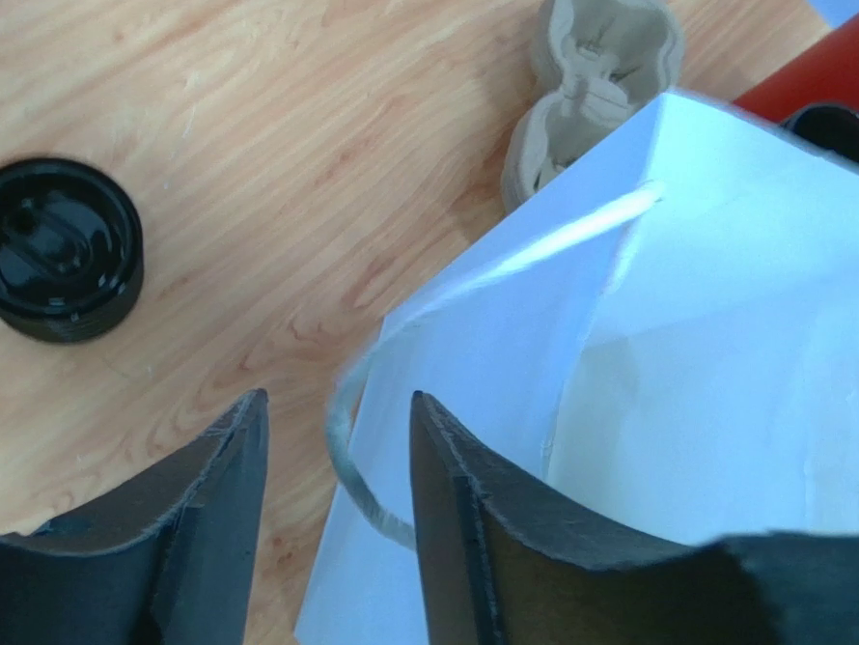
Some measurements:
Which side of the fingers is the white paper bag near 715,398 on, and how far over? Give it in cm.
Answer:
right: 16.5 centimetres
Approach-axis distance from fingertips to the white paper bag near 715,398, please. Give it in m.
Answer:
roughly 0.073 metres
